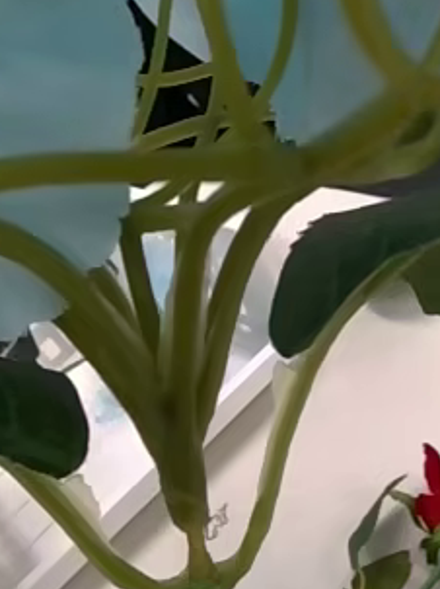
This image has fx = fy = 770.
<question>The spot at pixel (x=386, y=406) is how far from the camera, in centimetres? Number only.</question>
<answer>56</answer>
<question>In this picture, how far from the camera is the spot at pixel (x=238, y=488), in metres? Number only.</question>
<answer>0.56</answer>
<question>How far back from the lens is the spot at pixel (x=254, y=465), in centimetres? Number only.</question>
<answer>57</answer>
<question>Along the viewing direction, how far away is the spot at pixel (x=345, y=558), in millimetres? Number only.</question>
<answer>474</answer>
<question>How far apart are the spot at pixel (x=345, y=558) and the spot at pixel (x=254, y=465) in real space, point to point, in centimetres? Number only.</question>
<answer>12</answer>
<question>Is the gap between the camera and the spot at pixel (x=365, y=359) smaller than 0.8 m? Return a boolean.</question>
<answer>True</answer>
